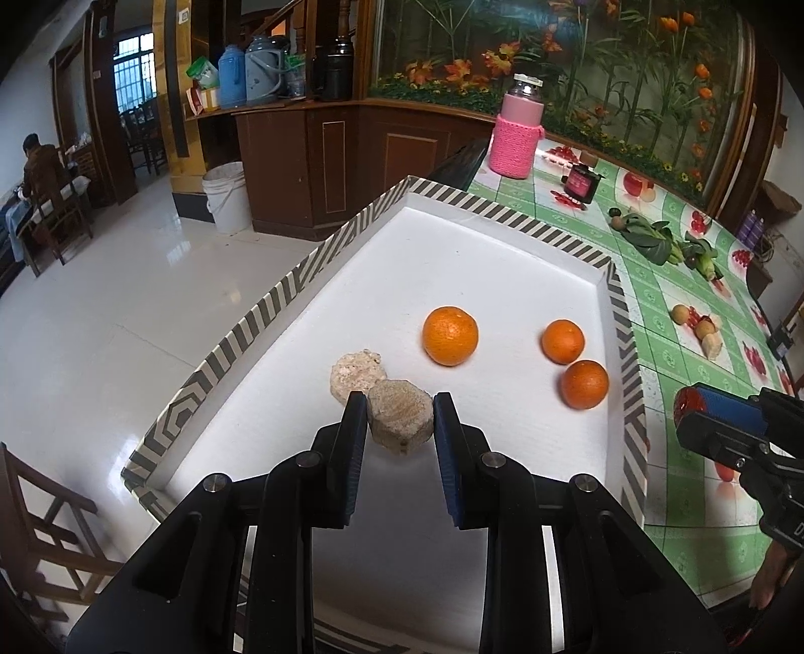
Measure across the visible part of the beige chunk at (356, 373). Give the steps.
Real size ≈ 3.0 cm
Edge pixels: (329, 388), (381, 360)
Size in the image = √((381 − 329)² + (388 − 360)²) = 59 px
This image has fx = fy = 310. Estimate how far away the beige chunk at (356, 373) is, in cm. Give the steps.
Depth = focal length × real size ÷ size in the image = 310 × 3.0 ÷ 59 = 15.8 cm
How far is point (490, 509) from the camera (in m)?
0.066
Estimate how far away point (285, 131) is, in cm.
111.9
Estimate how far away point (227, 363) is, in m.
0.140
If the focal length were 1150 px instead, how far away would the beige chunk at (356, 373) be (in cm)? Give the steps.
Depth = focal length × real size ÷ size in the image = 1150 × 3.0 ÷ 59 = 58.5 cm
